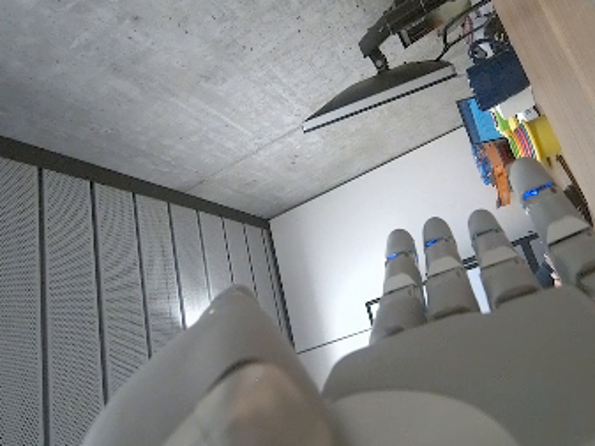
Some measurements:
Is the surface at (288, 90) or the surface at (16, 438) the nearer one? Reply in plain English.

Between the surface at (288, 90) and the surface at (16, 438), the one more in the foreground is the surface at (16, 438).

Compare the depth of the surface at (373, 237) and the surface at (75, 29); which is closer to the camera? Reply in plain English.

Of the surface at (373, 237) and the surface at (75, 29), the one in front from the camera's view is the surface at (75, 29).

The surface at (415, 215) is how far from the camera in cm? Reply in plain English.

The surface at (415, 215) lies at roughly 228 cm from the camera.

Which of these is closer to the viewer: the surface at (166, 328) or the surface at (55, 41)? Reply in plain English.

In the depth comparison of the surface at (166, 328) and the surface at (55, 41), the closer one is the surface at (55, 41).

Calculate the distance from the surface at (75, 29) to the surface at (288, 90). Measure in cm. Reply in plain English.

distance from the surface at (75, 29) to the surface at (288, 90) is roughly 73 cm

